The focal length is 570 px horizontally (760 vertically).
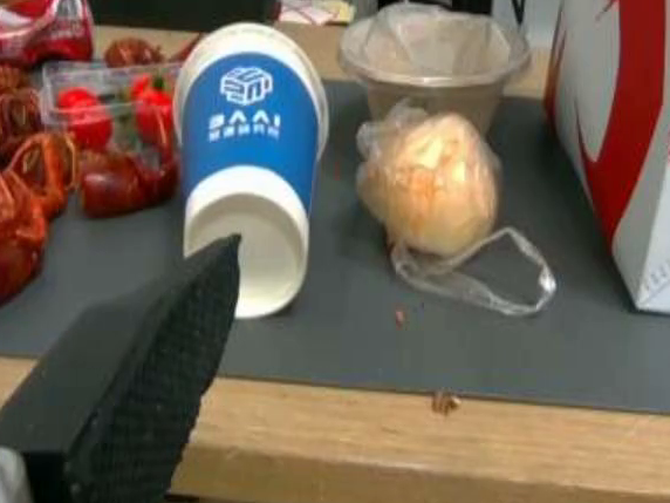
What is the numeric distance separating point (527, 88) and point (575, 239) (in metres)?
0.304

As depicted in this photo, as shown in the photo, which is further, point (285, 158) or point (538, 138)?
point (538, 138)

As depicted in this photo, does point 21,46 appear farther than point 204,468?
Yes

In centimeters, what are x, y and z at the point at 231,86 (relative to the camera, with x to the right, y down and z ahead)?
(-5.3, -6.5, 31.1)

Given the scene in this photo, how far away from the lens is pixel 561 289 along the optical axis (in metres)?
0.303

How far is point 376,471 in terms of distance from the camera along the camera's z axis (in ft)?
0.721

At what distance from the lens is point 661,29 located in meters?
0.260

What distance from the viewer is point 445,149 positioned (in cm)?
31.8

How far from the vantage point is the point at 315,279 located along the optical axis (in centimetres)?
31.7

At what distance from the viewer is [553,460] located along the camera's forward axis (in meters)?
0.215

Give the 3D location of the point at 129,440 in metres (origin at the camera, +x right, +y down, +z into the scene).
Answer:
(-0.027, 0.019, 0.083)

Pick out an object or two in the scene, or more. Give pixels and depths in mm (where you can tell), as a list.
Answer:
- clear plastic bag [430, 181]
- dented red can [2, 28]: 571 mm
- clear-lidded tan bowl [433, 56]
- blue paper cup [248, 147]: 280 mm

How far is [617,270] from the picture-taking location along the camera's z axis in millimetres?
316

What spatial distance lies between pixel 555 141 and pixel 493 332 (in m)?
0.251

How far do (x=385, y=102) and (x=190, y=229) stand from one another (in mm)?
175

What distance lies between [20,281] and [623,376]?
0.964 ft

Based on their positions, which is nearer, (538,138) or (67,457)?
(67,457)

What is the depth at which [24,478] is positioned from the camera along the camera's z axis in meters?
0.073
